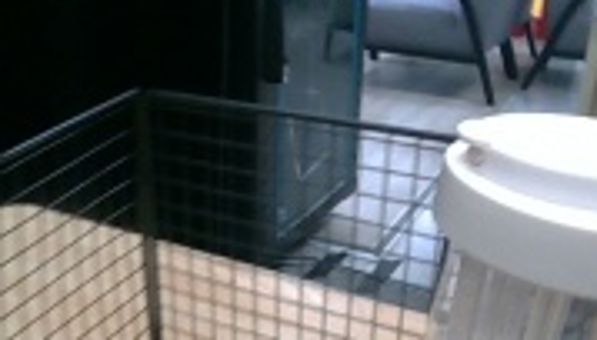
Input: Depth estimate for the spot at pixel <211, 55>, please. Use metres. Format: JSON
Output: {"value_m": 1.400}
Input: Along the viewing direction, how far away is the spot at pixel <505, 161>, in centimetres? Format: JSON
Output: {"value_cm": 20.8}
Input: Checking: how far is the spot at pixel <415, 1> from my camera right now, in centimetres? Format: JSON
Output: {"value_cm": 322.3}
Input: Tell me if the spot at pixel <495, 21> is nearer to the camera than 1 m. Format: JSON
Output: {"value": false}
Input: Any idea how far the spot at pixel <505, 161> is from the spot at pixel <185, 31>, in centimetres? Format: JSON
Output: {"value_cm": 125.3}
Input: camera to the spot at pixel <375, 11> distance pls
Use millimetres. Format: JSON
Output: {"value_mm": 3282}
